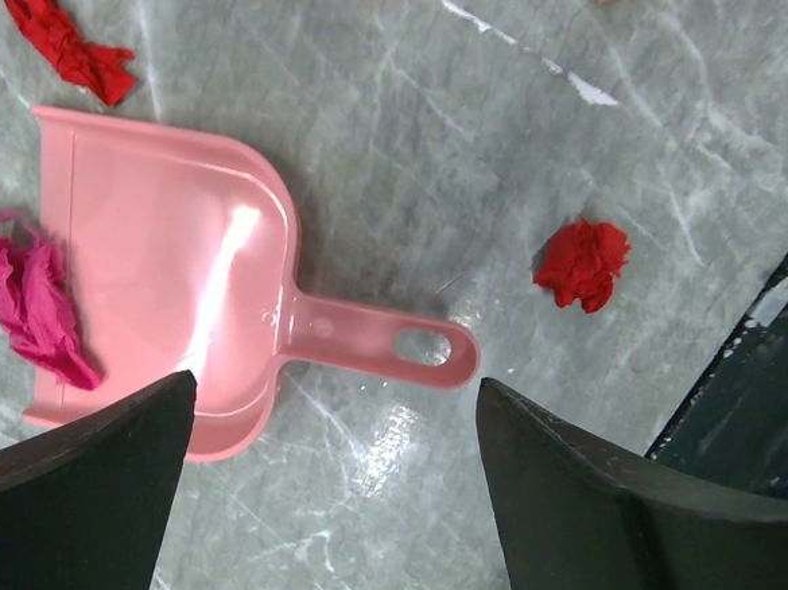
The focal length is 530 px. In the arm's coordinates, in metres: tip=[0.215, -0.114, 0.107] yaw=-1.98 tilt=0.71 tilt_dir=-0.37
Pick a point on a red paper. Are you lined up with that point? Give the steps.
Red paper: at (586, 256)
Spot straight below the gripper: (348, 343)
Offset right in the picture ~ 0.100 m
Offset up in the picture ~ 0.034 m
Picture right, in the arm's axes = (cos(yaw), sin(yaw)) = (cos(-1.98), sin(-1.98)) = (-0.398, -0.917)
Picture up, in the arm's axes = (-sin(yaw), cos(yaw)) = (0.917, -0.398)
Move = offset right * picture right + offset up * picture up = 0.100 * (-0.398, -0.917) + 0.034 * (0.917, -0.398) = (-0.009, -0.105) m
Target = tip + move = (0.215, -0.114) + (-0.009, -0.105) = (0.206, -0.219) m
Distance to move = sqrt((-0.009)**2 + (-0.105)**2) = 0.105 m
Lined up (within 0.02 m)? 0.105 >= 0.02, so no
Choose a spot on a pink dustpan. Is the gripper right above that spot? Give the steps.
Pink dustpan: at (175, 221)
Spot straight below the gripper: (348, 343)
Offset right in the picture ~ -0.080 m
Offset up in the picture ~ 0.049 m
Picture right, in the arm's axes = (cos(yaw), sin(yaw)) = (cos(-1.98), sin(-1.98)) = (-0.398, -0.917)
Picture up, in the arm's axes = (-sin(yaw), cos(yaw)) = (0.917, -0.398)
Move = offset right * picture right + offset up * picture up = -0.080 * (-0.398, -0.917) + 0.049 * (0.917, -0.398) = (0.077, 0.054) m
Target = tip + move = (0.215, -0.114) + (0.077, 0.054) = (0.292, -0.060) m
Distance to move = sqrt(0.077**2 + 0.054**2) = 0.094 m
Lined up (within 0.02 m)? 0.094 >= 0.02, so no
